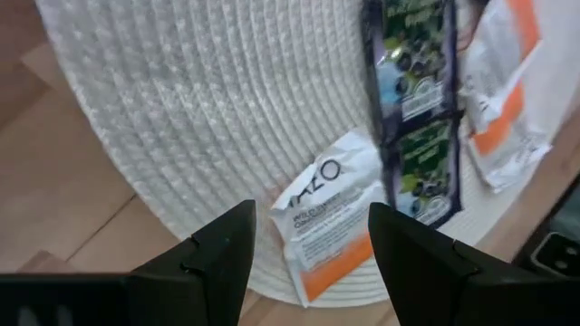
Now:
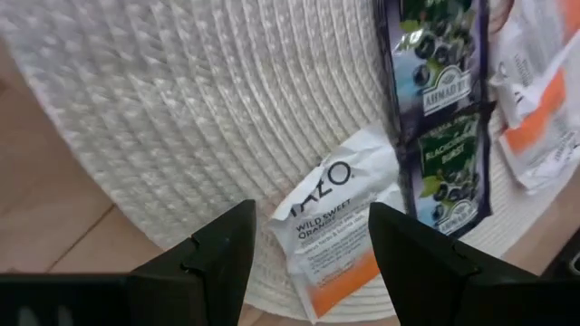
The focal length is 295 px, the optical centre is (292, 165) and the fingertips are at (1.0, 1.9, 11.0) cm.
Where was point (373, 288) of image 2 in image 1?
[360, 275]
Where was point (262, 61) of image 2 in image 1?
[266, 71]
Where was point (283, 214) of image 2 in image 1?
[283, 204]
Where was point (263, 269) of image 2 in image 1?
[262, 257]
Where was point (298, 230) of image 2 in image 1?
[294, 220]
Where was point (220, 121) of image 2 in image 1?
[229, 123]
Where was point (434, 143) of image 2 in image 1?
[412, 145]
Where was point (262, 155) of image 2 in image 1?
[264, 152]
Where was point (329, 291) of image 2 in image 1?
[320, 276]
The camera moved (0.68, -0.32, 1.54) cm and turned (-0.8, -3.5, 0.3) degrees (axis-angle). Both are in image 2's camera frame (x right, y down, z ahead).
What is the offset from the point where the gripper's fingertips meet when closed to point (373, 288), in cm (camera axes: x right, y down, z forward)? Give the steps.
In image 1: (360, 275)
Lens distortion: small
Without the rotation = (360, 275) rotated by (0.8, 3.5, -0.3) degrees = (379, 272)
Parallax in y = 272 - 288 = -16 px
Pixels from centre = 272 - 165 = 107 px
Depth = (focal length * move down - pixels from centre * move ahead) / parallax = (295 * (-0.32) - 107 * 1.54) / (-16) = (-94.4 - 164.78) / (-16) = -259.18 / (-16) = 16.2 cm
Right of the camera = (x - centre x) * depth / focal length = (373 - 292) * 16.2 / 295 = 4.4 cm
Down from the camera = (y - centre y) * depth / focal length = (288 - 165) * 16.2 / 295 = 6.8 cm
From the fingertips = (right, down, depth) - fingertips = (4.4, 6.8, 16.2) - (1.0, 1.9, 11.0) = (3.4, 4.9, 5.2) cm
Between the fingers? no
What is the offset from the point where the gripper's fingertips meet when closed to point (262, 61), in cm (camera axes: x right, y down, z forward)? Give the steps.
In image 1: (266, 71)
Lens distortion: small
Without the rotation = (266, 71) rotated by (0.8, 3.5, -0.3) degrees = (284, 67)
Parallax in x = 284 - 262 = 22 px
Pixels from centre = 284 - 292 = -8 px
Depth = (focal length * move right - pixels from centre * move ahead) / parallax = (295 * 0.68 - (-8) * 1.54) / 22 = (200.6 - (-12.32)) / 22 = 212.92 / 22 = 9.7 cm
Right of the camera = (x - centre x) * depth / focal length = (262 - 292) * 9.7 / 295 = -1.0 cm
Down from the camera = (y - centre y) * depth / focal length = (61 - 165) * 9.7 / 295 = -3.4 cm
From the fingertips = (right, down, depth) - fingertips = (-1.0, -3.4, 9.7) - (1.0, 1.9, 11.0) = (-2.0, -5.3, -1.3) cm
Between the fingers? no
